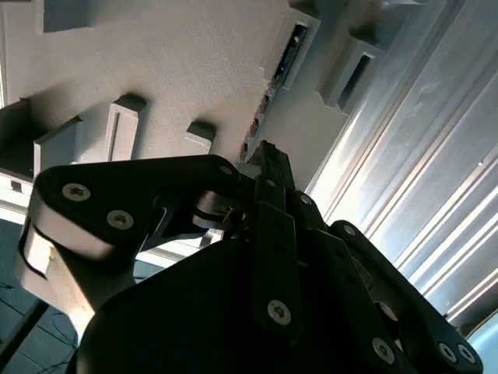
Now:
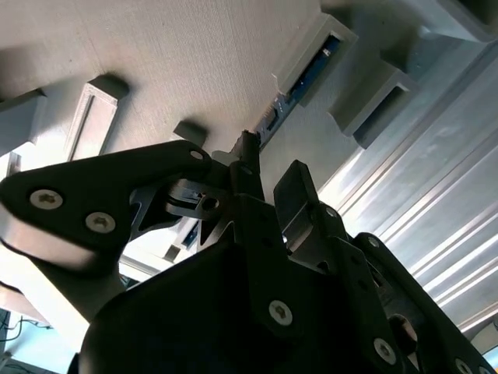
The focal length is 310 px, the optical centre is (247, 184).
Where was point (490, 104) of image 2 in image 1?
[464, 55]
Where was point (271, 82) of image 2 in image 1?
[260, 74]
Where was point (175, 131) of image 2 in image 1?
[188, 130]
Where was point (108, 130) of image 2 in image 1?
[134, 139]
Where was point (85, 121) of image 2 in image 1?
[115, 135]
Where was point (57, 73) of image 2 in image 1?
[88, 100]
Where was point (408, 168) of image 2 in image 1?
[400, 129]
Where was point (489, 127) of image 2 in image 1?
[468, 77]
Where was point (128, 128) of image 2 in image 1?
[149, 135]
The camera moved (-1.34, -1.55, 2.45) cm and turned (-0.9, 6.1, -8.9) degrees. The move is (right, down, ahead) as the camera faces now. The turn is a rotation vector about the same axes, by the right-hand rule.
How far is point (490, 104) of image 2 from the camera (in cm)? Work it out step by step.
In image 1: (464, 55)
Lens distortion: small
With the camera's turn undone = (464, 55) rotated by (0.9, -6.1, 8.9) degrees = (435, 89)
Shift in x = 435 − 490 = -55 px
Pixels from centre = 435 − 247 = 188 px
Depth = (focal length × move right − pixels from centre × move ahead) / shift = (310 × (-1.34) − 188 × 2.45) / (-55) = (-415.4 − 460.6) / (-55) = -876 / (-55) = 15.9 cm
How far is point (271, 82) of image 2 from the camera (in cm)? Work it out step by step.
In image 1: (260, 74)
Lens distortion: small
With the camera's turn undone = (260, 74) rotated by (0.9, -6.1, 8.9) degrees = (244, 69)
Shift in x = 244 − 271 = -27 px
Pixels from centre = 244 − 247 = -3 px
Depth = (focal length × move right − pixels from centre × move ahead) / shift = (310 × (-1.34) − (-3) × 2.45) / (-27) = (-415.4 − (-7.35)) / (-27) = -408.05 / (-27) = 15.1 cm
